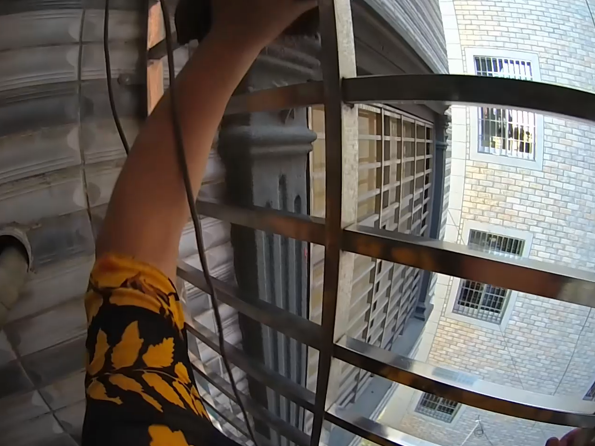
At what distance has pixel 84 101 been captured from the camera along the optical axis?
0.309 metres

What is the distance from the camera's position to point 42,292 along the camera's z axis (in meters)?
0.296

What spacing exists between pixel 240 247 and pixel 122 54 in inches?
16.96

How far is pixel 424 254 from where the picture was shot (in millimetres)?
192

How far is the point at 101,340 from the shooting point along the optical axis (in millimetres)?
153

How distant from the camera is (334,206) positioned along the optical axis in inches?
8.80

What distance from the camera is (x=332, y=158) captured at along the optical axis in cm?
21.3

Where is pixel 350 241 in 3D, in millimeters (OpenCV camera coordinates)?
(42, 14, 226)

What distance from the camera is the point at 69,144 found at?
30.2cm

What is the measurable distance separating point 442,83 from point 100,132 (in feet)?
1.387

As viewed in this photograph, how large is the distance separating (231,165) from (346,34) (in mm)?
378

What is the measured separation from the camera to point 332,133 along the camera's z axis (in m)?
0.208

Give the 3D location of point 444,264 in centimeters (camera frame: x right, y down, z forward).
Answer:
(10.2, 2.8, 18.2)

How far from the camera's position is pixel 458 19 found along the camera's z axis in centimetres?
513.2

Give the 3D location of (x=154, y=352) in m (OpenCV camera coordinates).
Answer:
(-0.092, 0.086, 0.160)

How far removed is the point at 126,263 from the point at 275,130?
1.299 feet
